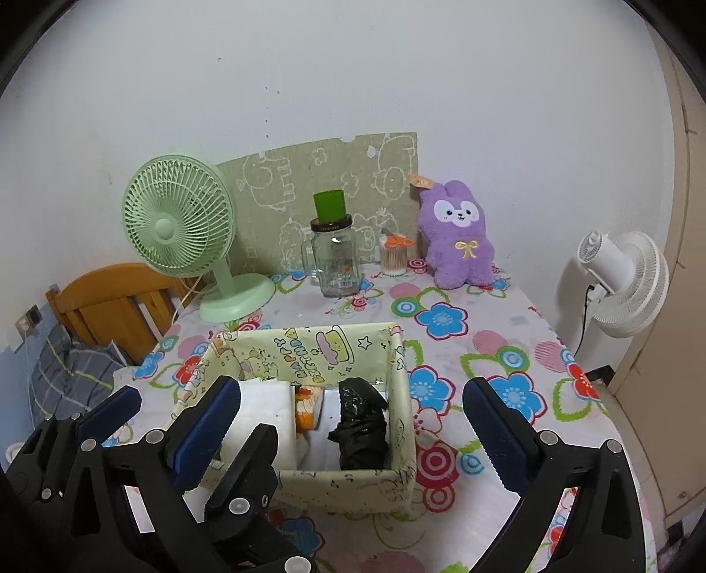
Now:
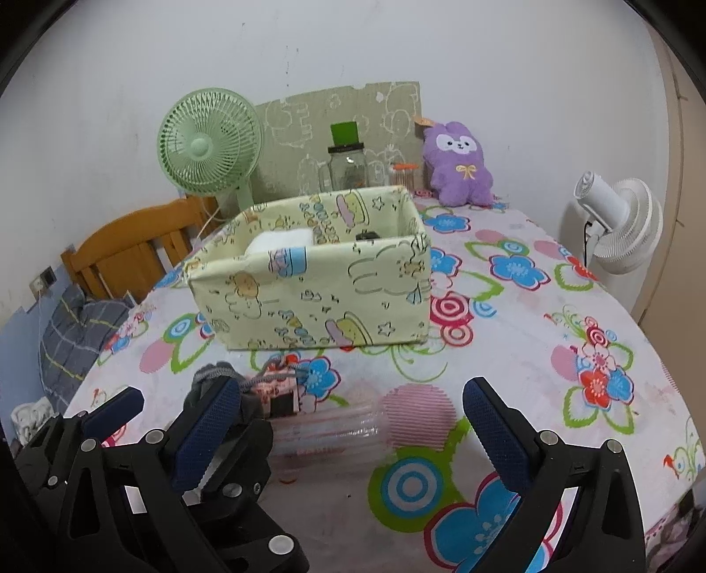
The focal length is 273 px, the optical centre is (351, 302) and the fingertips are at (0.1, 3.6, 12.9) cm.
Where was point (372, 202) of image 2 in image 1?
[358, 342]
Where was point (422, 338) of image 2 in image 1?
[402, 509]
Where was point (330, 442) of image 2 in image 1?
out of view
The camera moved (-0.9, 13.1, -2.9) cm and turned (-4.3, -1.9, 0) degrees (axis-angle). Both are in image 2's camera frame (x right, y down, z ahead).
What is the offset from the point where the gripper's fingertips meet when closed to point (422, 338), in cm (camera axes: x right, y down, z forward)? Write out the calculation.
Match in image 1: (402, 509)
Lens distortion: too large to triangulate
Estimated depth ≈ 21.7 cm
Right of the camera ≈ 5.9 cm
Down from the camera ≈ 3.0 cm
Offset = (right, down, depth) - fingertips = (5.9, 3.0, 21.7) - (0.1, 3.6, 12.9) = (5.8, -0.6, 8.8) cm
Between the fingers? no
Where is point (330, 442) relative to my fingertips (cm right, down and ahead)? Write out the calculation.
Match in image 1: out of view, so can't triangulate
Estimated depth ≈ 14.7 cm
Right of the camera ≈ -1.2 cm
Down from the camera ≈ 8.4 cm
Offset = (right, down, depth) - fingertips = (-1.2, 8.4, 14.7) - (0.1, 3.6, 12.9) = (-1.3, 4.8, 1.8) cm
Between the fingers? no
